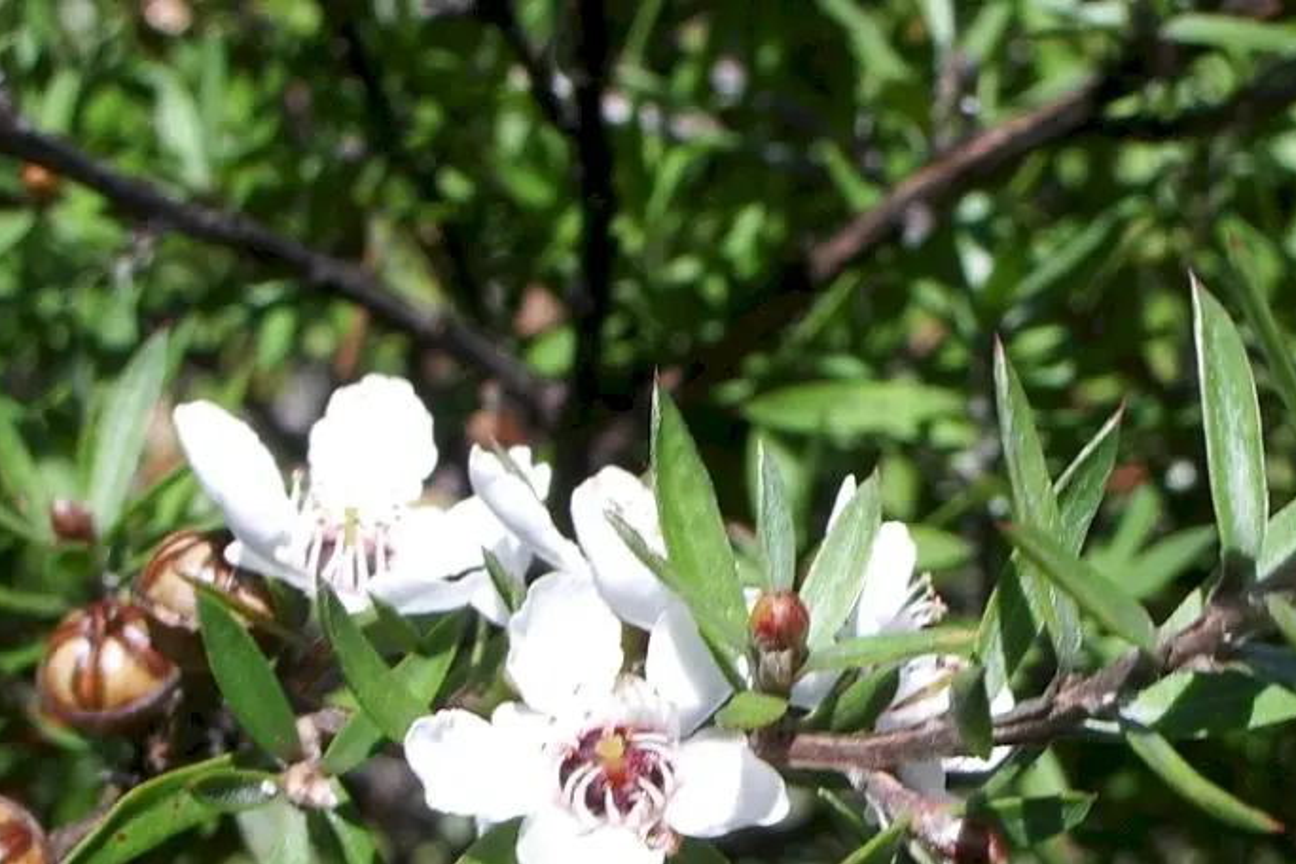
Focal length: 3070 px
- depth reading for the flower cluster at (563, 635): 5.1 inches.
